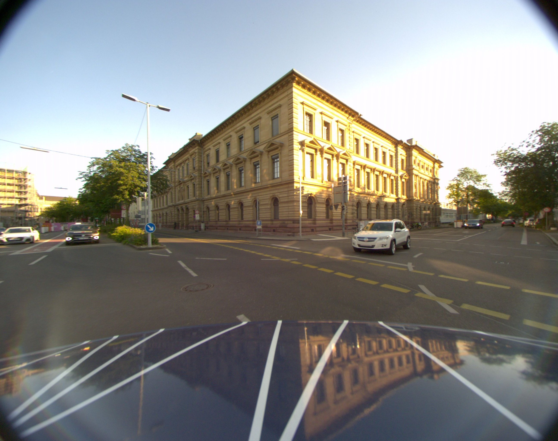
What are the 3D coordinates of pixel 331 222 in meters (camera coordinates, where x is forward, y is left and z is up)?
(24.31, -6.36, 0.00)

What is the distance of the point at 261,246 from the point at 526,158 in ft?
126

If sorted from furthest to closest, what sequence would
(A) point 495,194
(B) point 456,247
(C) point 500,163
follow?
(A) point 495,194 → (C) point 500,163 → (B) point 456,247

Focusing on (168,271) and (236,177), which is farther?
(236,177)

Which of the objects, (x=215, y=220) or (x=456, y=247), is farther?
(x=215, y=220)

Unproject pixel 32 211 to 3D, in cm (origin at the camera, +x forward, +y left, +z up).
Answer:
(6243, 7887, 354)

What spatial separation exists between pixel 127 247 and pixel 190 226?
2562 cm

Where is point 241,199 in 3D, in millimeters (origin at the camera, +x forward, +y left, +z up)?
(27055, 5371, 3249)

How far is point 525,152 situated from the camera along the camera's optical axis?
28.3 meters

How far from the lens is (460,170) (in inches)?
1924

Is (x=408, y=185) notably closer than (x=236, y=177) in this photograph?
No

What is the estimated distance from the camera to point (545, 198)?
2584cm

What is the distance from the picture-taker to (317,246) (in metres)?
13.0

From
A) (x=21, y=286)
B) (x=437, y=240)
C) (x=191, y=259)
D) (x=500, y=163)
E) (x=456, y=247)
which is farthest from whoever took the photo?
(x=500, y=163)

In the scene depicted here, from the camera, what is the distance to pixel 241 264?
7.84 metres

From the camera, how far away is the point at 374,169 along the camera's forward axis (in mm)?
31676

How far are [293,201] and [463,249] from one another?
46.3ft

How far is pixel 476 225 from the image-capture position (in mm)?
32673

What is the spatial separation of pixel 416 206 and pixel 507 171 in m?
13.3

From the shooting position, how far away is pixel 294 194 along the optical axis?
65.7 ft

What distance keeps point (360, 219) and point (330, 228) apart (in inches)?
319

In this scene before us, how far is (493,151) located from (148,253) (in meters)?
46.3

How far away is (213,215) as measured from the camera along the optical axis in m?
33.2
